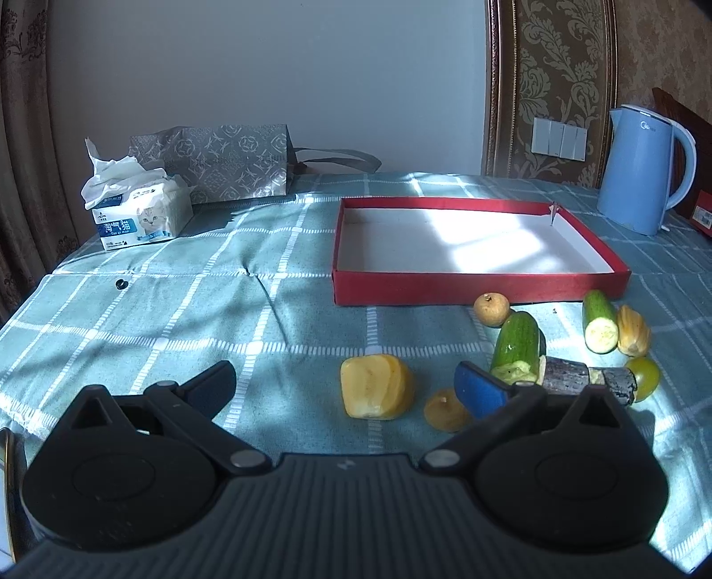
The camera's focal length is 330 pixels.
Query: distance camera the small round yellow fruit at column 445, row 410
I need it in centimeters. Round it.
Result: 17 centimeters
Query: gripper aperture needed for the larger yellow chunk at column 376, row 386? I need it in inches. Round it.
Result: 2 inches
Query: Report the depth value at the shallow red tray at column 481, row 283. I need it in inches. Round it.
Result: 10 inches
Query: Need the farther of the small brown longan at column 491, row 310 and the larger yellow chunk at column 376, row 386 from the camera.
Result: the small brown longan
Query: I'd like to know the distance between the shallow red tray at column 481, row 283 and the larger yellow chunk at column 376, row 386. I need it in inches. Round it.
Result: 5 inches
